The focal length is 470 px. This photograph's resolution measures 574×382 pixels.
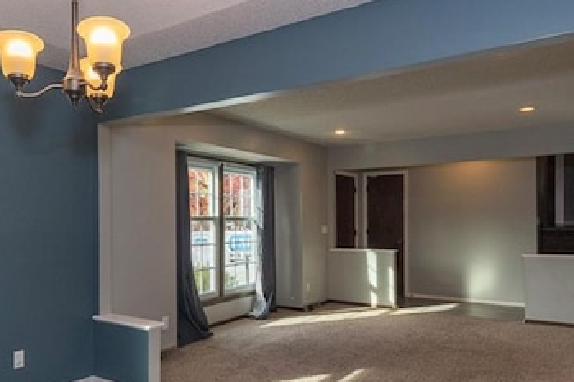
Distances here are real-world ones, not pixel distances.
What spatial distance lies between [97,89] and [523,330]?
5895 mm

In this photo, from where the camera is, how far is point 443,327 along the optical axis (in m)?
6.17

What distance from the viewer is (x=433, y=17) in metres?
2.57

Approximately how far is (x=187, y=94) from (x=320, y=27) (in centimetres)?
101

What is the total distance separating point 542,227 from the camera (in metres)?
7.56

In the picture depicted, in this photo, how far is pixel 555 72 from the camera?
14.4ft

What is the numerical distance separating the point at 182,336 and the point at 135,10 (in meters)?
3.50

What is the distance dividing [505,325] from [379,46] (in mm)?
4935

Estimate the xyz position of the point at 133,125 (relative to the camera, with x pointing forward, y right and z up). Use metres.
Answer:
(4.26, -1.42, 0.60)

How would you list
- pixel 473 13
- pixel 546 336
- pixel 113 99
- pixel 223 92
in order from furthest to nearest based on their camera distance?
pixel 546 336 → pixel 113 99 → pixel 223 92 → pixel 473 13

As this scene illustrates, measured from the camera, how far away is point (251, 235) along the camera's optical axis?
6.86 metres

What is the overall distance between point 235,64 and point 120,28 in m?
1.39

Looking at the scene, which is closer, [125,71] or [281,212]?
[125,71]

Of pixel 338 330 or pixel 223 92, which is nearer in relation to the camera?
pixel 223 92

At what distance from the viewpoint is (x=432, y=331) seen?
587cm

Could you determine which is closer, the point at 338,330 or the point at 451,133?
the point at 338,330

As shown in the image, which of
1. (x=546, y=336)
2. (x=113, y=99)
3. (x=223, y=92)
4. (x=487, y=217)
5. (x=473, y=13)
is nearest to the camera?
(x=473, y=13)

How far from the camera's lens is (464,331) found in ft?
19.4

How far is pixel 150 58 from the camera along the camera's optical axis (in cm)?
340

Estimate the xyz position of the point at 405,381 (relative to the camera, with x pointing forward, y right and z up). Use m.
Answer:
(4.03, 0.97, -1.61)

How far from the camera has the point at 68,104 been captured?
11.8 ft

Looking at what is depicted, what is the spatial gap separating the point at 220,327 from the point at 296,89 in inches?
152

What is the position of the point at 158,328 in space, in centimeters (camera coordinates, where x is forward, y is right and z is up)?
(345, -100, -106)
